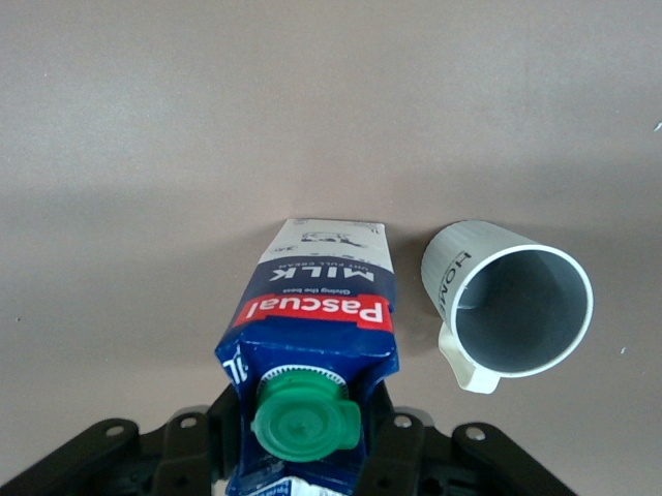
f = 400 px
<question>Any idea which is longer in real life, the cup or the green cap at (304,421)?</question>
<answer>cup</answer>
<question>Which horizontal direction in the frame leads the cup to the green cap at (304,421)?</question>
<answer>left</answer>
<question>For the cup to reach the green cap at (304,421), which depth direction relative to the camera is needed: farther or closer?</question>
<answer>closer</answer>
